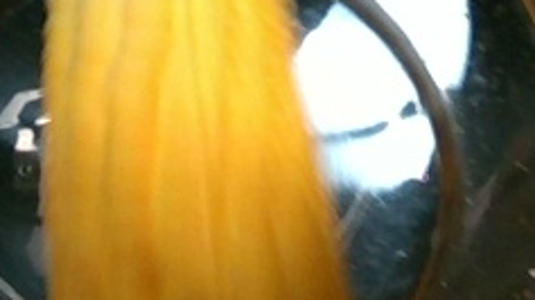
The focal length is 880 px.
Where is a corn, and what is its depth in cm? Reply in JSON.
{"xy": [202, 269], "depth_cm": 13.8}
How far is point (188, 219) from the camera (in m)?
0.14
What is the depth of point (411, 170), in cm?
23.2
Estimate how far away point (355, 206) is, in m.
0.23
